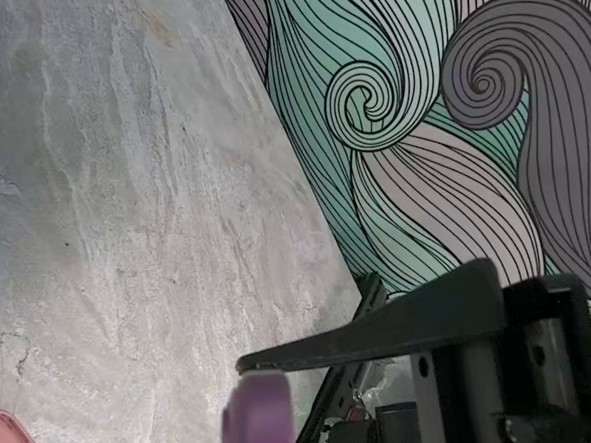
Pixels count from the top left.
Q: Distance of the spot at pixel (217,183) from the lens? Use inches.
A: Somewhere near 19.9 inches.
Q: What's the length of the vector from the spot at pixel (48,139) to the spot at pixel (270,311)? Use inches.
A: ~10.6 inches
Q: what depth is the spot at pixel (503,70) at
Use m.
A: About 0.618 metres.
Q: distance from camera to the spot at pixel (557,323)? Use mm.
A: Around 137 millimetres.
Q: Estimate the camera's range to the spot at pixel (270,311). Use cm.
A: The depth is 51.9 centimetres.
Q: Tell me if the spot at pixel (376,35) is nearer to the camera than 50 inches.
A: Yes
